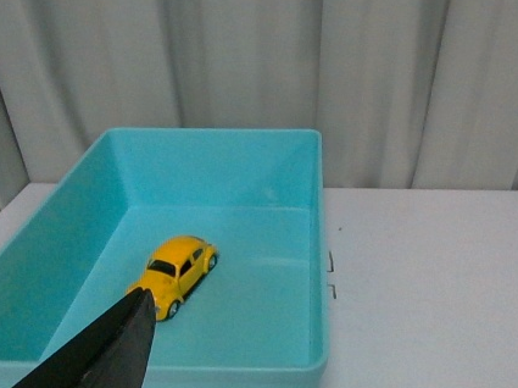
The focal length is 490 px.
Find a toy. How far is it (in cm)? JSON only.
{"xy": [184, 260], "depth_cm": 41.1}
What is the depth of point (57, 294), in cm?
41.3
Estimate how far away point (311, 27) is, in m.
0.48
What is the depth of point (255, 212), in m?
0.55
